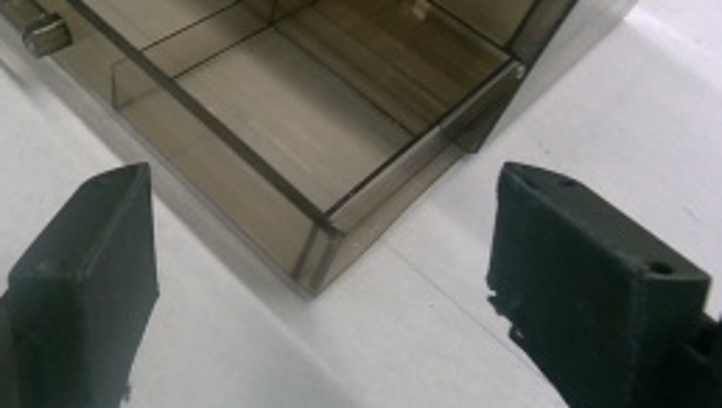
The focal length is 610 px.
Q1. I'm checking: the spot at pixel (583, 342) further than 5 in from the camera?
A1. No.

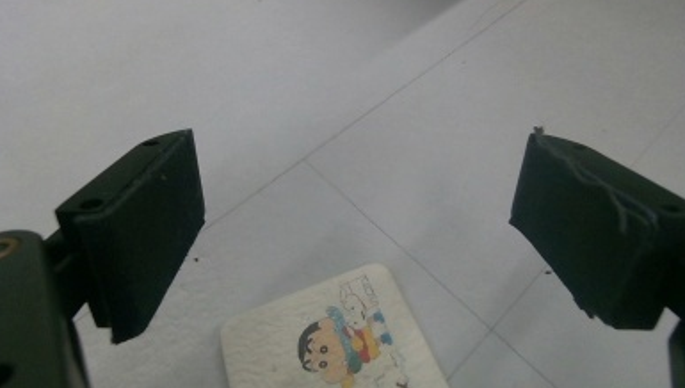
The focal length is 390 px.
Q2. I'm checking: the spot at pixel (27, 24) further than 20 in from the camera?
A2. No.

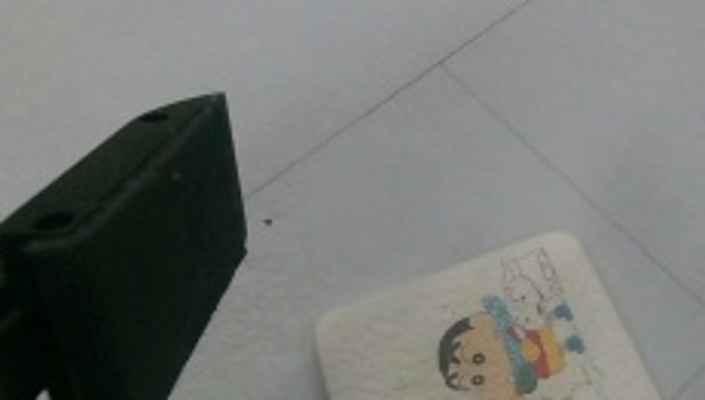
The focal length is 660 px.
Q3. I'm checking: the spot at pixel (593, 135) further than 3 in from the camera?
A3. Yes.

